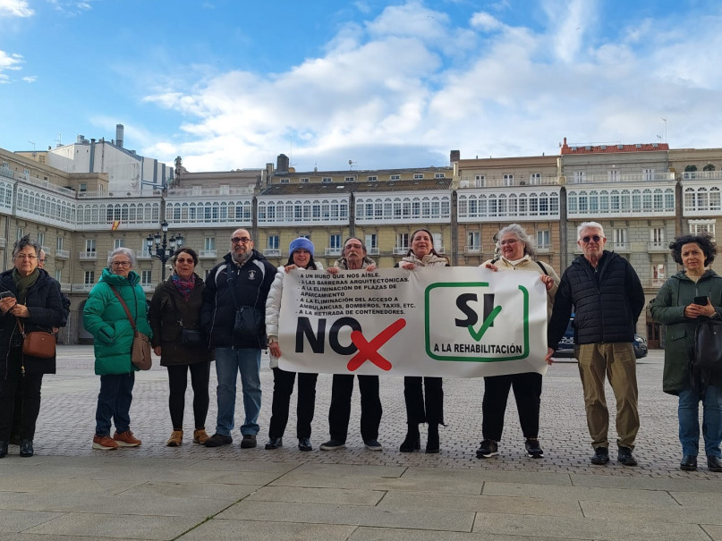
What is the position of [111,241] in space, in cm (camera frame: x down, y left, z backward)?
(-259, 2261, -6766)

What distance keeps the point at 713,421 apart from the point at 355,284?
339 centimetres

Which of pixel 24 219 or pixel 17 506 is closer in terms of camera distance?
pixel 17 506

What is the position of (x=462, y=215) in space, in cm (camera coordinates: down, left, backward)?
(-459, -858, -6285)

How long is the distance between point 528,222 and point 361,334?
56.4 m

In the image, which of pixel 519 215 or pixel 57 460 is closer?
pixel 57 460

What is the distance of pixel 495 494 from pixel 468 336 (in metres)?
2.28

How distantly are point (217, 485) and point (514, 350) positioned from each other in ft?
9.85

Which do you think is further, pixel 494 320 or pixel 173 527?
pixel 494 320

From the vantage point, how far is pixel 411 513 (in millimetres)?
4419

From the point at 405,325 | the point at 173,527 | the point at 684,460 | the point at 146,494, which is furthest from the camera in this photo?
the point at 405,325

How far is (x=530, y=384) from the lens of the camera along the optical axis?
266 inches

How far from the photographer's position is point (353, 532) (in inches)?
158

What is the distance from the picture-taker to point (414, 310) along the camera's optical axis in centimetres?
730

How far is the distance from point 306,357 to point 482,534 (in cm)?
354

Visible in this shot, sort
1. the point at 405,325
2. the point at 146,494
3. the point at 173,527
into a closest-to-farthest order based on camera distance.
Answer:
the point at 173,527, the point at 146,494, the point at 405,325

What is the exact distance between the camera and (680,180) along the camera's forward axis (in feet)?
197

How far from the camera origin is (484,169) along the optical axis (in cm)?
7045

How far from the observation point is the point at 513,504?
4.67m

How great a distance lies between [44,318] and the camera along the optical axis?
697 centimetres

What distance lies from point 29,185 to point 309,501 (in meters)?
64.0

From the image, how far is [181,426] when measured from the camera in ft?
23.8

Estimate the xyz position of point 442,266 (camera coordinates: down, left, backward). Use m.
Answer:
(-0.04, -0.79, -7.29)
